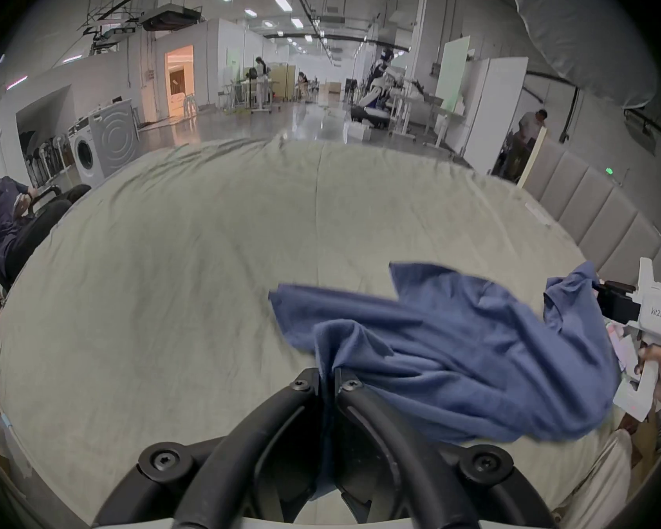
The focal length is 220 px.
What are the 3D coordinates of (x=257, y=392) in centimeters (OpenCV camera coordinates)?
(-7.3, 12.7, 19.0)

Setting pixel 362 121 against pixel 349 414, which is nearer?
pixel 349 414

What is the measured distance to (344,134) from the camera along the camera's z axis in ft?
9.688

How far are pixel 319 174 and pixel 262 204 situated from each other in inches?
7.93

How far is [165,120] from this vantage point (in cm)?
427.1

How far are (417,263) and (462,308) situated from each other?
0.100 m

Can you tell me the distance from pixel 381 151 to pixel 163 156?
86.7 cm

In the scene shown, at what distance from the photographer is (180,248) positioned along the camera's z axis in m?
0.315

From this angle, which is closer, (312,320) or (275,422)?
(275,422)

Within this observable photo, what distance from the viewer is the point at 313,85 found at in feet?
16.783

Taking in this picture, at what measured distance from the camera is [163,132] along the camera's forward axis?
11.032 feet

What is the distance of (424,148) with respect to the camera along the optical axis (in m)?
2.986

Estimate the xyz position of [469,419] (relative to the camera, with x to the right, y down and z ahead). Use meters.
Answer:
(0.133, 0.145, 0.149)

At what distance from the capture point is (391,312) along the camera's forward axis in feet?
0.791

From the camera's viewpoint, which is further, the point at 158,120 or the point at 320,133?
the point at 158,120

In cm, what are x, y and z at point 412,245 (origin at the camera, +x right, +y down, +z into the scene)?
(14.7, -3.5, 38.3)

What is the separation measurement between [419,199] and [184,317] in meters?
0.550

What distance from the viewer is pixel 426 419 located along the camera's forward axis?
0.503ft

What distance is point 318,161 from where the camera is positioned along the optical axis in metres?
0.627

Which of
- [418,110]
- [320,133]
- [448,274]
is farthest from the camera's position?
[418,110]

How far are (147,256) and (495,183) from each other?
1243 mm

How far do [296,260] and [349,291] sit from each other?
9.1 centimetres

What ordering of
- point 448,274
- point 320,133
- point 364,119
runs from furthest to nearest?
point 364,119 → point 320,133 → point 448,274
